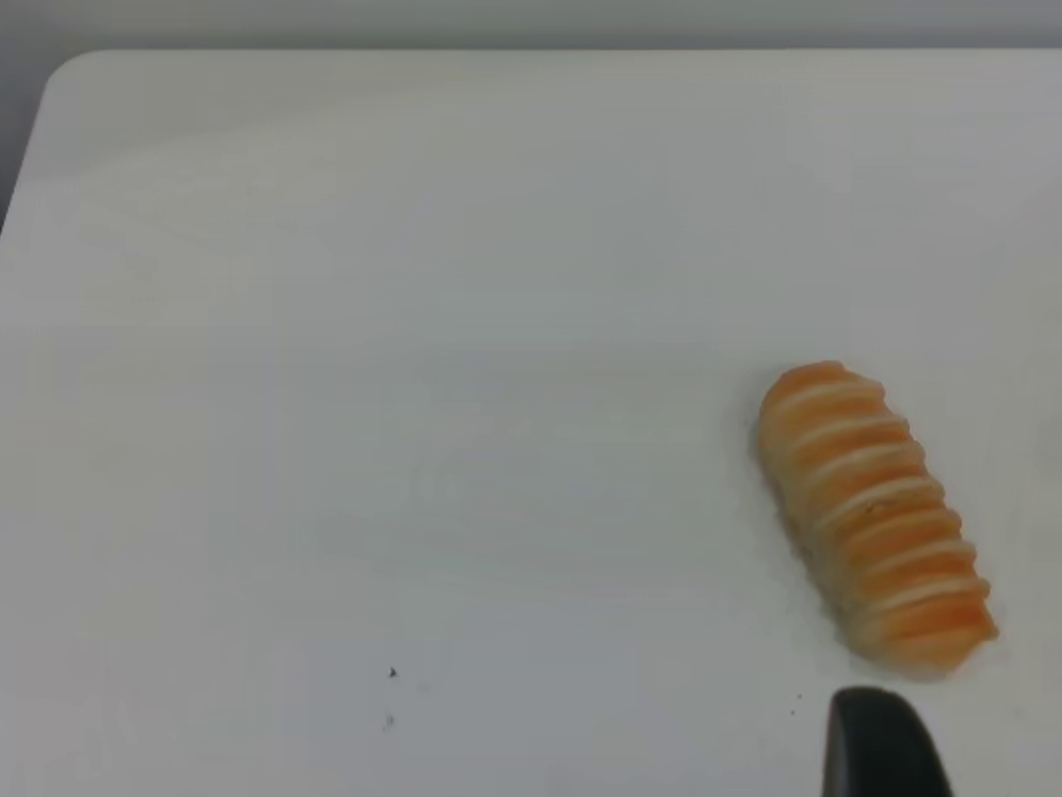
Question: Estimate the striped bread's real width, not how big it looks in the image.
Answer: 2.5 inches

Question: Estimate the camera's range to the striped bread.
Answer: 19.5 inches

Question: The striped bread: how long?
Answer: 5.7 inches

